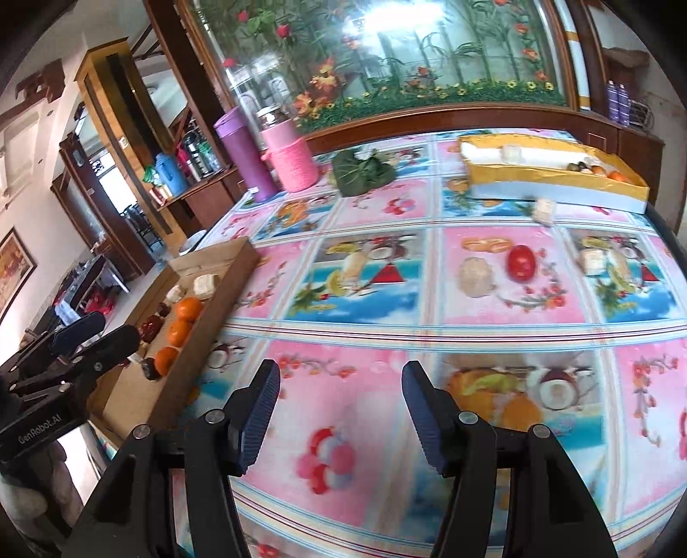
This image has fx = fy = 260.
Estimate the distance from the camera to point (369, 137). Use cm. Digits only. 111.7
What's the z-distance of point (325, 140) from the camera, in cm? Digits only. 118.3
At what distance from the camera does point (177, 241) appear, in cm? Digits only. 202.1
Please report the distance between the lens and point (313, 96). Use cm. Digits only. 105.6
Could you tell me how far apart point (369, 137) and point (177, 241) really are, in cm? Digits only. 186.3
Depth estimate for point (186, 263), please. Use cm. Digits only. 39.2
